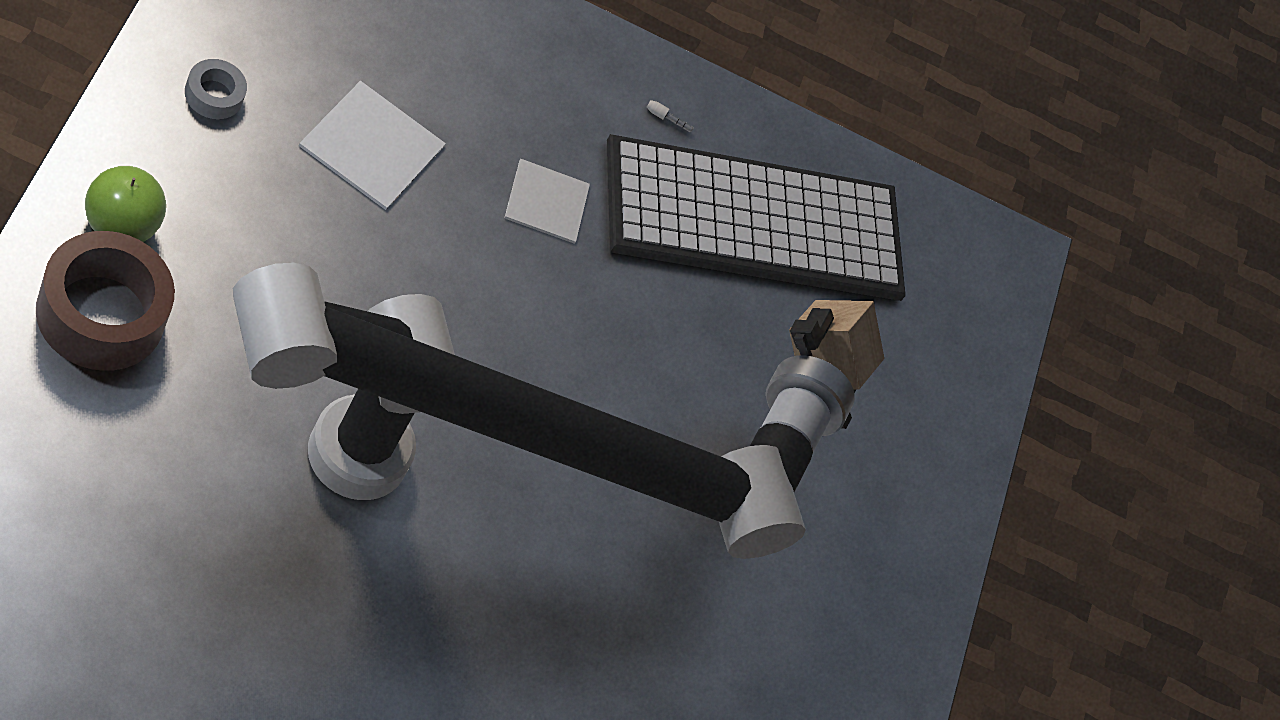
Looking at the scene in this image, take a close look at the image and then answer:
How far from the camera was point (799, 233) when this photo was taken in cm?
246.8

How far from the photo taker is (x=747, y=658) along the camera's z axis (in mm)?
2229

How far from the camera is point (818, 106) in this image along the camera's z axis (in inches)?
145.00

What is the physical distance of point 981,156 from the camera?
3.743 m

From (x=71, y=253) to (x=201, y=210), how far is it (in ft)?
0.517

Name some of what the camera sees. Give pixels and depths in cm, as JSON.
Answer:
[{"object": "keyboard", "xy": [753, 218], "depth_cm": 245.8}, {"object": "tile", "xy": [372, 145], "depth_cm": 236.3}]

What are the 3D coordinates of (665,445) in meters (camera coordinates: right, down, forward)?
(0.021, 0.070, 2.076)

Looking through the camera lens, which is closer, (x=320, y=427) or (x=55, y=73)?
(x=320, y=427)

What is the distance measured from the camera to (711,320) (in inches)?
94.51

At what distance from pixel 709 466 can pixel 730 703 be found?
23.7 cm

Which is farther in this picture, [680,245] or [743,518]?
[680,245]

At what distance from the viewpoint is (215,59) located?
7.654 feet

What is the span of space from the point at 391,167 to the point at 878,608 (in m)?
0.603

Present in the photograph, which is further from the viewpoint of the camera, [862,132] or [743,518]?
[862,132]

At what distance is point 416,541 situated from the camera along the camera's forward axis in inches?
85.66

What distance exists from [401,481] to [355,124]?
372 mm

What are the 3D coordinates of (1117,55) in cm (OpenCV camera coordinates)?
(74.0, -47.2, 394.8)

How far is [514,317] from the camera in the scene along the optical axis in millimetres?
2326
